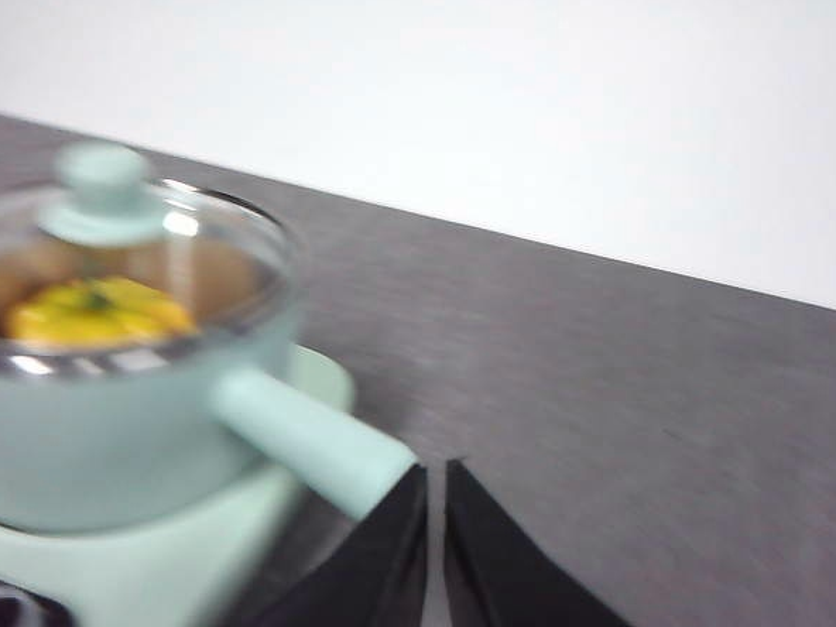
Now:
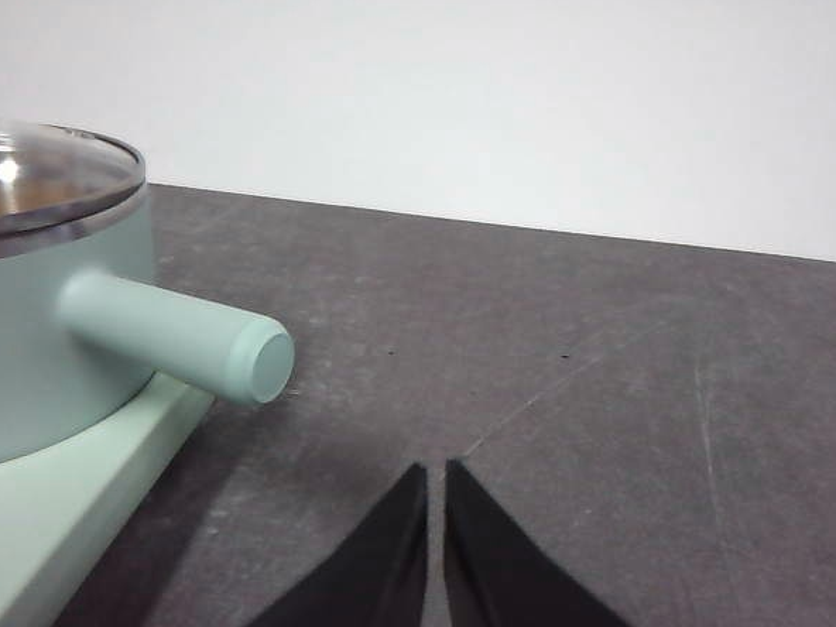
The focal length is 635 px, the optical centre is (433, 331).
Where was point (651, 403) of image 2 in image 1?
[758, 506]
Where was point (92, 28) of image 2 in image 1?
[242, 29]
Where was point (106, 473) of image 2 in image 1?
[236, 550]
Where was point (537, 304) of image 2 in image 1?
[646, 365]
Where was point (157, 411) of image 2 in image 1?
[279, 478]
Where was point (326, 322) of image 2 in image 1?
[434, 364]
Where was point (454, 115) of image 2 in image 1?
[584, 147]
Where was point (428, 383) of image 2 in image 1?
[528, 450]
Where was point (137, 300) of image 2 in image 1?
[284, 405]
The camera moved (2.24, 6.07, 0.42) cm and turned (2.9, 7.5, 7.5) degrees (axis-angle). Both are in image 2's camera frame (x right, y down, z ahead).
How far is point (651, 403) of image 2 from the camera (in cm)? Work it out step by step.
Match in image 1: (758, 506)
Lens distortion: small
Corrected for the turn = (758, 506) rotated by (-2.9, -7.5, -7.5) degrees = (684, 493)
Disparity in y = 493 - 403 = 90 px
Pixels from centre = 493 - 331 = 162 px
Depth = (focal length * move down - pixels from centre * move ahead) / disparity = (635 * 6.07 - 162 * 0.42) / 90 = (3854.45 - 68.04) / 90 = 3786.41 / 90 = 42.1 cm
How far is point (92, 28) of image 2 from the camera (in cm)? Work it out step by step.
Match in image 1: (242, 29)
Lens distortion: small
Corrected for the turn = (242, 29) rotated by (-2.9, -7.5, -7.5) degrees = (115, 86)
Disparity in y = 86 - 28 = 58 px
Pixels from centre = 86 - 331 = -245 px
Depth = (focal length * move down - pixels from centre * move ahead) / disparity = (635 * 6.07 - (-245) * 0.42) / 58 = (3854.45 - (-102.9)) / 58 = 3957.35 / 58 = 68.2 cm
